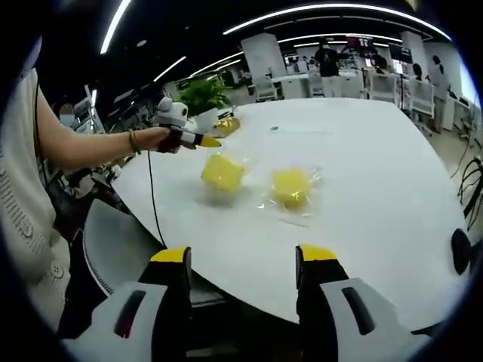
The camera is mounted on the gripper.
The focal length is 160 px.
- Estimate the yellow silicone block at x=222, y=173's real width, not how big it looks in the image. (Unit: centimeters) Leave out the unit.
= 10
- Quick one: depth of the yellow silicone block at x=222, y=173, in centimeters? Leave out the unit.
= 39
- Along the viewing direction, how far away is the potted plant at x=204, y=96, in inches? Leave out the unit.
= 31
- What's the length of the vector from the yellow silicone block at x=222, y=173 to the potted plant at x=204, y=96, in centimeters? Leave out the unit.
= 63
